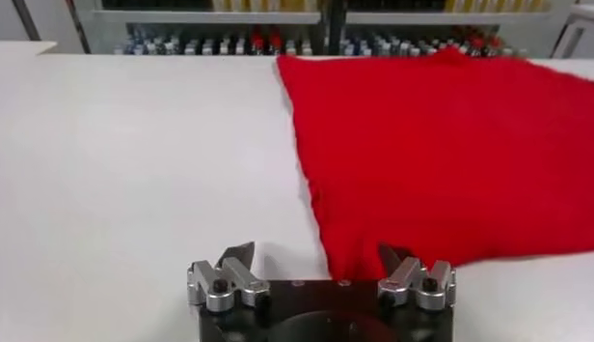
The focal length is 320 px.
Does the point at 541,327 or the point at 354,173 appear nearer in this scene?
the point at 541,327

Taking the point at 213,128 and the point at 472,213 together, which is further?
the point at 213,128

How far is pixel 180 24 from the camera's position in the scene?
1496 mm

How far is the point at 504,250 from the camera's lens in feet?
0.84

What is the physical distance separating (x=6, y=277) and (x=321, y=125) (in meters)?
0.33

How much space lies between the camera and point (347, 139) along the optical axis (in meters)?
0.38

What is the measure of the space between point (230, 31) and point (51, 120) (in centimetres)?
128.3

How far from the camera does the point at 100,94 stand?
1.527 ft

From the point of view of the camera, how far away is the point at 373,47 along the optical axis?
1.46 metres

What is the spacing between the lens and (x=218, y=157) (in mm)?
352

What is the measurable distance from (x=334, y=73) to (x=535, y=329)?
42.6 centimetres

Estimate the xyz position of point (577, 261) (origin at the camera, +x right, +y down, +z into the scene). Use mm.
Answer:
(226, 73, 256)

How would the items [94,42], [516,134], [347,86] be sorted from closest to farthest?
[516,134]
[347,86]
[94,42]

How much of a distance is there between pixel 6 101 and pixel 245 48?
1073 millimetres

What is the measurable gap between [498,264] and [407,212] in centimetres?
7.9

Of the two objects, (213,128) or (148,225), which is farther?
(213,128)

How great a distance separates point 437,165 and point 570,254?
0.13 m

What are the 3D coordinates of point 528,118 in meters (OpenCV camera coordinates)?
(0.317, -0.072, 0.433)

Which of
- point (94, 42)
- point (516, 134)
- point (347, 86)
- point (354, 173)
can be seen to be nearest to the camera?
point (354, 173)

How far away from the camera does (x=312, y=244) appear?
26.1 cm

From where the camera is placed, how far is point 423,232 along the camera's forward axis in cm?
26.3

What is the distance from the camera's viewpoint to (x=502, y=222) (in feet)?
0.91

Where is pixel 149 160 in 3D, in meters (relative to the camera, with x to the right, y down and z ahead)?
(-0.160, -0.011, 0.344)
